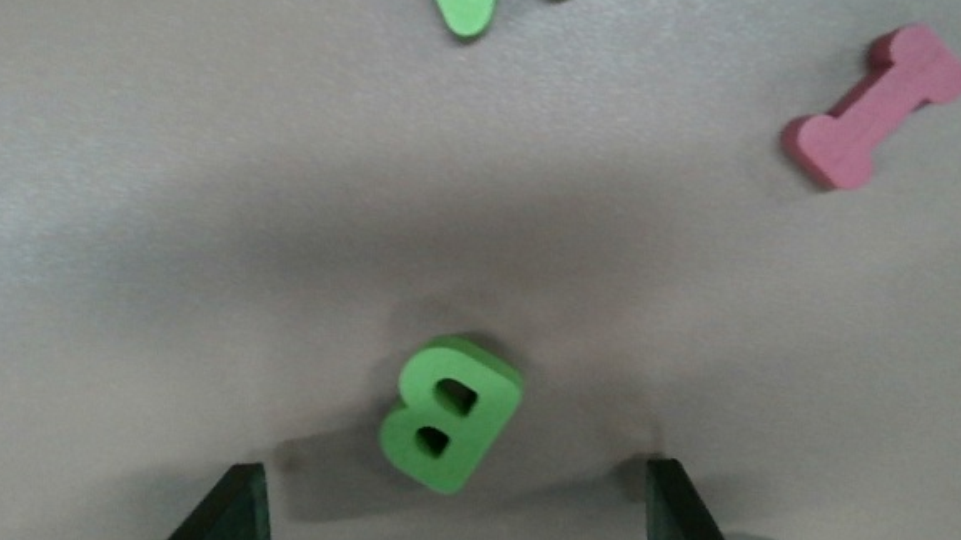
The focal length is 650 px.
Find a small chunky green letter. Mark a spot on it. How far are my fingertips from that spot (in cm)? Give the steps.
Where the fingertips would meet: pixel (457, 472), depth ≈ 16.4 cm
Small chunky green letter: pixel (461, 392), depth ≈ 14.4 cm
Forward = object depth - fingertip depth = 14.4 - 16.4 = -2.0 cm
Right of the fingertips ≈ 0.2 cm
Down from the fingertips ≈ -2.5 cm
Total distance = √(forward² + right² + down²) = √((-2.0)² + 0.2² + (-2.5)²) = 3.2 cm
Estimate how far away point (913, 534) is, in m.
0.148
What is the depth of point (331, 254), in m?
0.141
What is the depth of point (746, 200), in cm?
13.5
